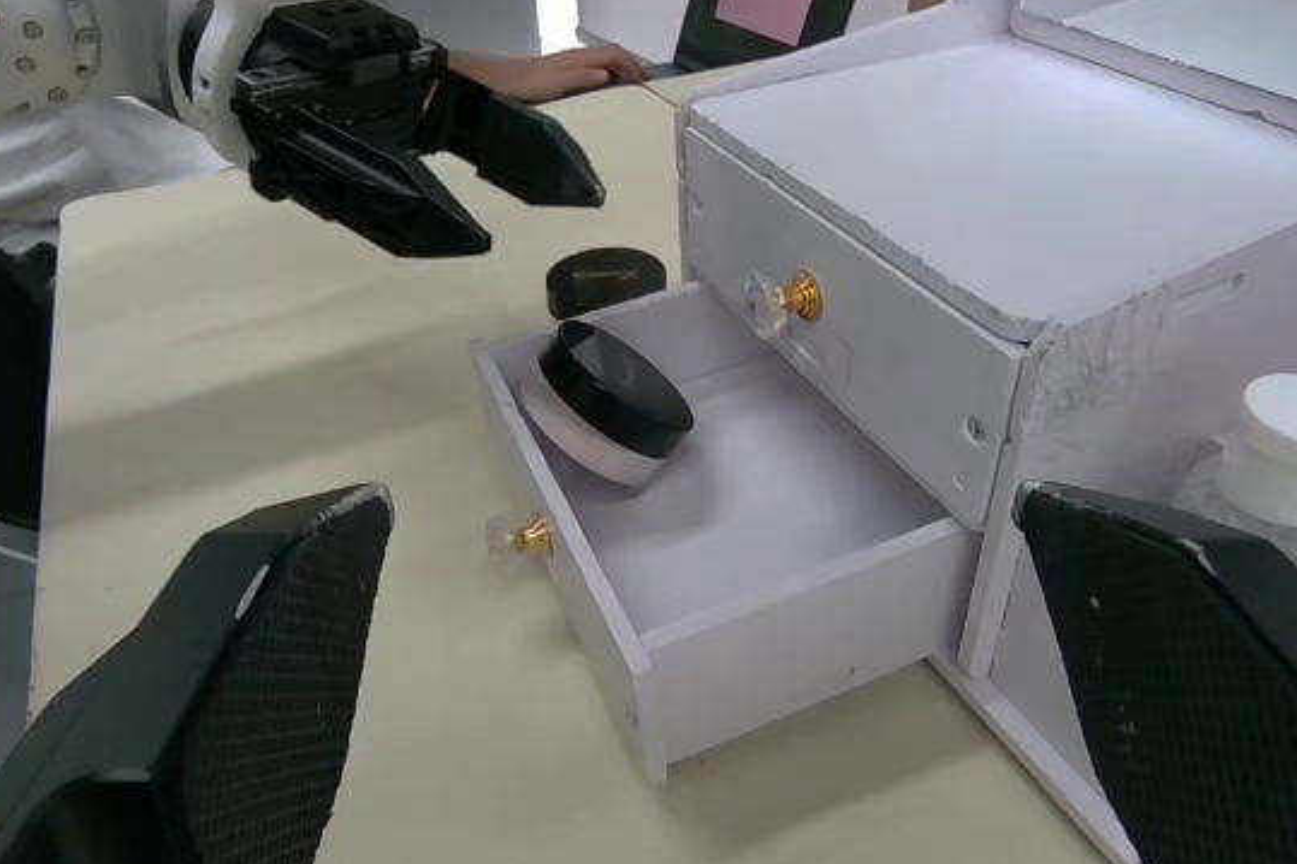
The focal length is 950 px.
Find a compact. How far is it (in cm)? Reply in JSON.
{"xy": [593, 395], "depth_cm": 28.0}
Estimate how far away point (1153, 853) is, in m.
0.08
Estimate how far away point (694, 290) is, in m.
0.33
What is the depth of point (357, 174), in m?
0.27
